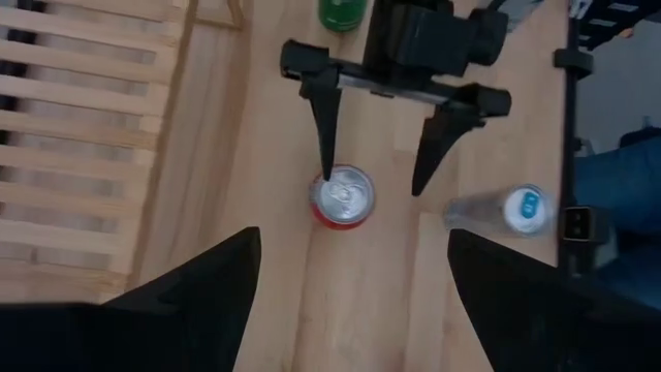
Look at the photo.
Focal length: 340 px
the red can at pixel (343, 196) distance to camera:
31.0 centimeters
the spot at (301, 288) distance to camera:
41.4 centimeters
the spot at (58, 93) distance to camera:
25.5 centimeters
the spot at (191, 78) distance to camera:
43.7 centimeters
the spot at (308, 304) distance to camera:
41.3 centimeters
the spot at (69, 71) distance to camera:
28.6 centimeters
